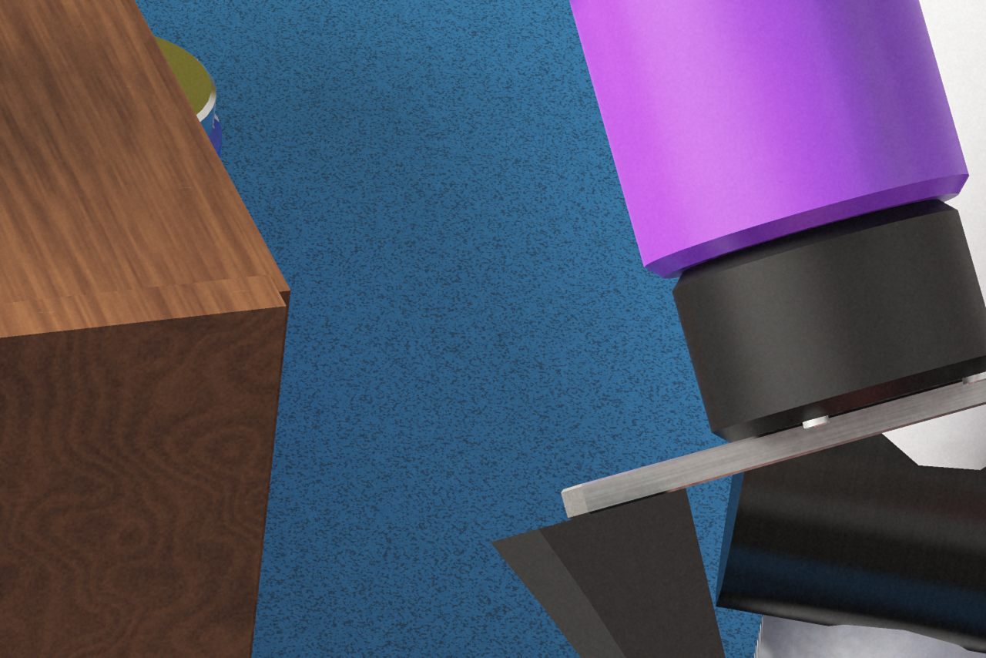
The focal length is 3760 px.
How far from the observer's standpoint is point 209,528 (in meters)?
0.993

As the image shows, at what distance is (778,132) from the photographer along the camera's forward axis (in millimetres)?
706

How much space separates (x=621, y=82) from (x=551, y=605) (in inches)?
3.99

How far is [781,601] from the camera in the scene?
1123 mm

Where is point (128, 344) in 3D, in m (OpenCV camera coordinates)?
(-0.092, 0.004, 0.947)

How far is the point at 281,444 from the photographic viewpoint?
55.24 inches

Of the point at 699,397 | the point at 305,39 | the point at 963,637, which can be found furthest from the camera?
the point at 305,39

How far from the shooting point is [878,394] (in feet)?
2.326

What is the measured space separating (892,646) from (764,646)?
0.180 ft

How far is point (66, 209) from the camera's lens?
983mm

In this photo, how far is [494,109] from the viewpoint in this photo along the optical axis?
5.304 ft

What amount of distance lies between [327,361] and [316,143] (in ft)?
0.512

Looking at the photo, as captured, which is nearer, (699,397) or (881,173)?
(881,173)

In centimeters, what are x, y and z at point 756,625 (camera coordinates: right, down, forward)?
(9.4, 10.6, 134.9)

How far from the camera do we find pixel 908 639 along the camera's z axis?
3.715 feet

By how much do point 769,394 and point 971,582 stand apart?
403 mm

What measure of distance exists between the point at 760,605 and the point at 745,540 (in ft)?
0.119

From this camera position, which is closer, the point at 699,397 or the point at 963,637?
the point at 963,637

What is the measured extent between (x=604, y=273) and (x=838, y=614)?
416mm

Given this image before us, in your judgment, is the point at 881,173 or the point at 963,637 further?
the point at 963,637

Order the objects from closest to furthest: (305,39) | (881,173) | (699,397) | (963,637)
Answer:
1. (881,173)
2. (963,637)
3. (699,397)
4. (305,39)

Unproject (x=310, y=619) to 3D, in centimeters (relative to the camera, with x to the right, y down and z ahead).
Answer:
(-6.4, 10.2, 132.2)

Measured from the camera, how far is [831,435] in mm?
726
